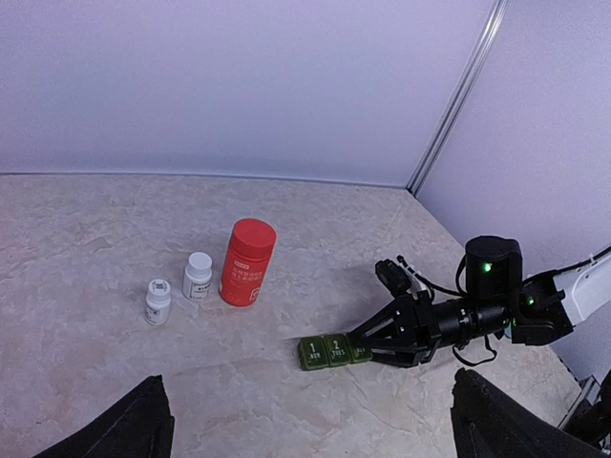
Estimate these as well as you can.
How distant is pixel <263, 377> from the red bottle @ <247, 262>?
A. 60 mm
B. 133 mm

B

Where along the depth axis is the table @ <248, 391>, counting from the camera?
A. 334 mm
B. 508 mm

A

Which sits closer to the camera, pixel <275, 81> or the red bottle @ <247, 262>, in this frame?
A. the red bottle @ <247, 262>
B. pixel <275, 81>

A

Say how far the table @ <248, 391> is from pixel <264, 140>.
A. 1919 mm
B. 991 mm
C. 511 mm

C

